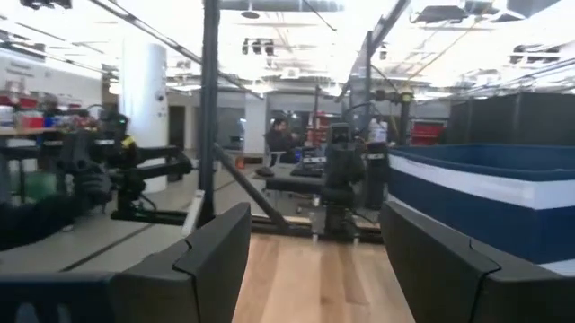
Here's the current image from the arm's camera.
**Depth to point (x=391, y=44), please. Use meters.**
4.680 meters

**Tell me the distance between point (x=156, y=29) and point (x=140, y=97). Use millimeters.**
1314 millimeters

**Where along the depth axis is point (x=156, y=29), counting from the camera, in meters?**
4.358 meters

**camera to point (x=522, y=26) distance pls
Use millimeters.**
4230 millimeters

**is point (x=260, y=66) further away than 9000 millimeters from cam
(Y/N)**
N

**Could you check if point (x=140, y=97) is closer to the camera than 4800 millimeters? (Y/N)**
Y

